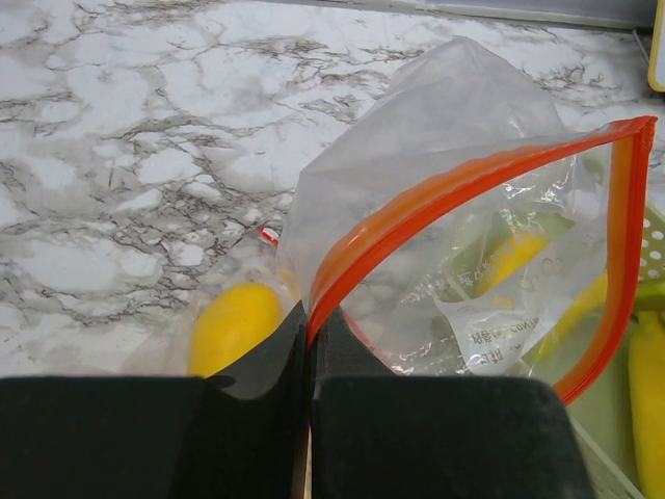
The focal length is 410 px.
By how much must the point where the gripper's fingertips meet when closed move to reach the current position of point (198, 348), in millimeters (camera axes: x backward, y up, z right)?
(-139, -48, -90)

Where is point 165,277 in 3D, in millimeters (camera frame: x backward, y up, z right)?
(-355, -19, -149)

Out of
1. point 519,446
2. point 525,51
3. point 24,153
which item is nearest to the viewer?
point 519,446

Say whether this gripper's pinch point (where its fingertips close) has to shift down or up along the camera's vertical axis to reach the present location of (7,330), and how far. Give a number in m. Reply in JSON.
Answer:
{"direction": "down", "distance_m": 0.041}

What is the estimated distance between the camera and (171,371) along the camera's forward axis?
32.6 centimetres

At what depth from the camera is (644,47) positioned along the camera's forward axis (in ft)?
1.909

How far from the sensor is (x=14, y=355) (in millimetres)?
314

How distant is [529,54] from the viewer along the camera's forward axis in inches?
21.27

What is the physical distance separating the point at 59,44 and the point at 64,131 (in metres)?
0.118

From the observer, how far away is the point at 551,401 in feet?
0.106

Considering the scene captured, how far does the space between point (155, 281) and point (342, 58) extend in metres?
0.334

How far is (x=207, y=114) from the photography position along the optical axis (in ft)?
1.398

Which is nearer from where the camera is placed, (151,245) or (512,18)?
(151,245)

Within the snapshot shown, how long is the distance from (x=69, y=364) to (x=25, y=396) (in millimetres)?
348

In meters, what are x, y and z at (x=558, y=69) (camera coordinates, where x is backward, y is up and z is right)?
(-0.538, 0.248, 0.297)

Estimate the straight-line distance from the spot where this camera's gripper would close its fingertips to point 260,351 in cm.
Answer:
5.8

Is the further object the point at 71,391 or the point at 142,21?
the point at 142,21

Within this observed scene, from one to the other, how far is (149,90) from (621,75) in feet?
1.991

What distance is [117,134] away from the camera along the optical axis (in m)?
0.402

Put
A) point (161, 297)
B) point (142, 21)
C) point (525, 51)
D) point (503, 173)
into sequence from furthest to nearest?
point (525, 51) → point (142, 21) → point (161, 297) → point (503, 173)

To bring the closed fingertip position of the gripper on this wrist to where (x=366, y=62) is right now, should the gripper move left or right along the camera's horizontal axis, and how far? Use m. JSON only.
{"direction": "right", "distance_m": 0.043}

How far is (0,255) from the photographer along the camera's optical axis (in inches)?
13.41

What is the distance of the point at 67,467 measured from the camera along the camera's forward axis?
1.14 inches

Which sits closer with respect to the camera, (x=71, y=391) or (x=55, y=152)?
(x=71, y=391)

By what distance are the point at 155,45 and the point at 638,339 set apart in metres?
0.565

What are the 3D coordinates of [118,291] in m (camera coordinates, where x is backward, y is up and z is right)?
(-0.344, -0.031, -0.185)

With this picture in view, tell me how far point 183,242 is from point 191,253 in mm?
13
